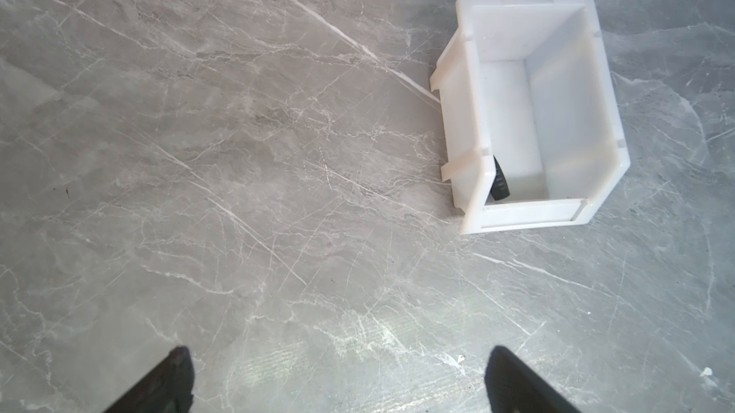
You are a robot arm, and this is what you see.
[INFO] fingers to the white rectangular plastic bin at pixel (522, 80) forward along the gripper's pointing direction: 28.0 cm
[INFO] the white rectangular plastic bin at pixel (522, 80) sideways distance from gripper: right by 19.7 cm
